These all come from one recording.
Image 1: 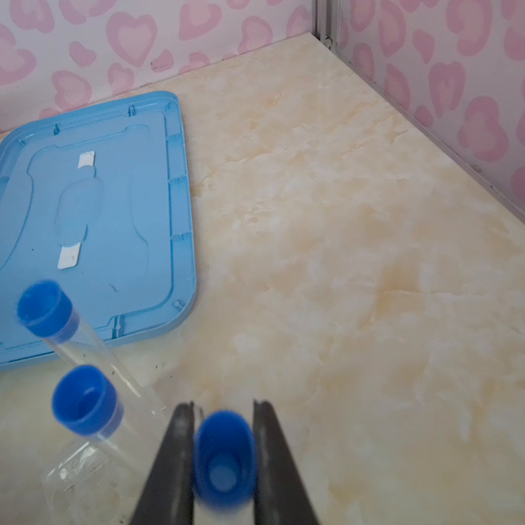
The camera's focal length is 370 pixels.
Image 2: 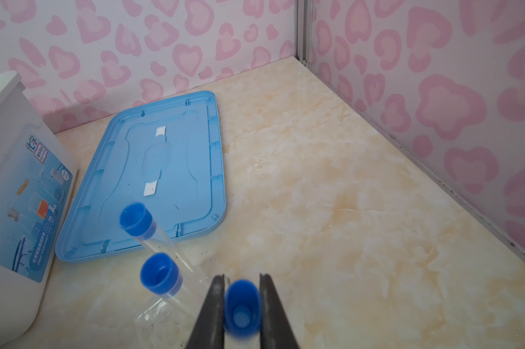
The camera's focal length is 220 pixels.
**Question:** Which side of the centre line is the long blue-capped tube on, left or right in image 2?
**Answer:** left

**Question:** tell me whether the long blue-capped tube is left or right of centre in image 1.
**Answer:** left

